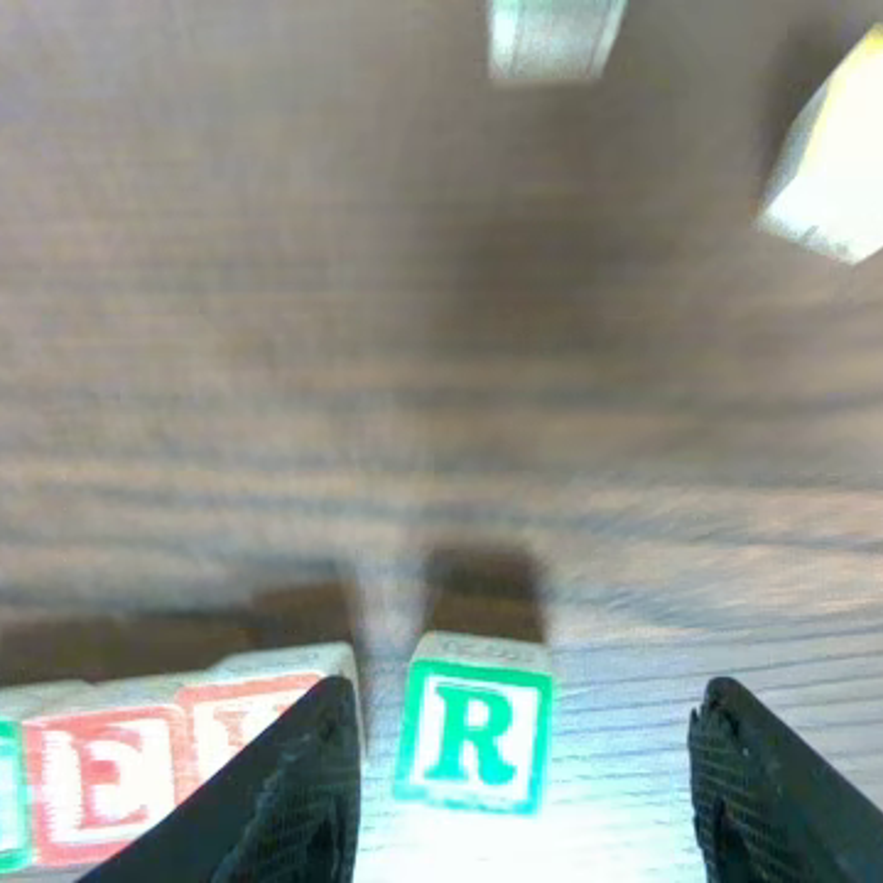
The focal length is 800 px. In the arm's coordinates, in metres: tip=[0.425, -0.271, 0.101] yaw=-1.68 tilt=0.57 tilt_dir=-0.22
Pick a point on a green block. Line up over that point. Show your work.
Green block: pixel (481, 683)
Where the gripper would land: (487, 633)
Gap right in the picture ≈ -0.001 m
Gap up in the picture ≈ -0.007 m
Picture right, in the arm's axes = (cos(yaw), sin(yaw)) = (cos(-1.68), sin(-1.68)) = (-0.109, -0.994)
Picture up, in the arm's axes = (-sin(yaw), cos(yaw)) = (0.994, -0.109)
Move = gap right · picture right + gap up · picture up = -0.001 · (-0.109, -0.994) + (-0.007) · (0.994, -0.109) = (-0.007, 0.002) m
Goal = tip + move = (0.425, -0.271) + (-0.007, 0.002) = (0.418, -0.269) m
Length of the move = √((-0.007)² + 0.002²) = 0.007 m
Lined up to begin with (within 0.02 m)? 0.007 < 0.02, so yes
